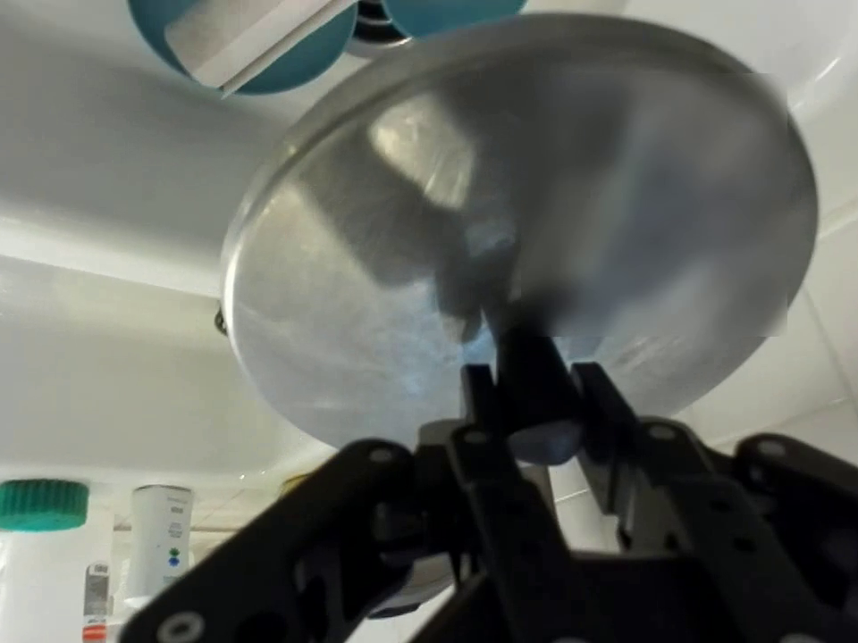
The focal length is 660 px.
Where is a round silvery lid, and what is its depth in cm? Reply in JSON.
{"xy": [370, 358], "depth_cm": 18.2}
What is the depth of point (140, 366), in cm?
81.8
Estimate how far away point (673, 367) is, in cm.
19.2
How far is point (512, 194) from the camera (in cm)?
14.4
